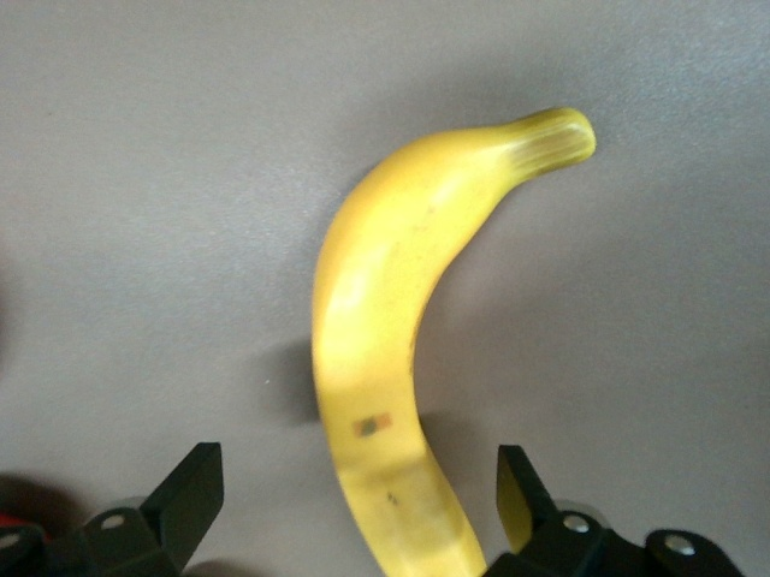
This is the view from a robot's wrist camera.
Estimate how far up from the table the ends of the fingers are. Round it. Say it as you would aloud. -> One inch
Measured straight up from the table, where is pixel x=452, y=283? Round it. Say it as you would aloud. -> Zero inches
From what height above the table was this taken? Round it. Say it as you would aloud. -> Seven inches
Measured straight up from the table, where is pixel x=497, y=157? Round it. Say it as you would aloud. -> One inch
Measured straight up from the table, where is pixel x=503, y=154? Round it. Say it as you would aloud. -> One inch
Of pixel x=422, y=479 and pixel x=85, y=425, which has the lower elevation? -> Pixel x=85, y=425
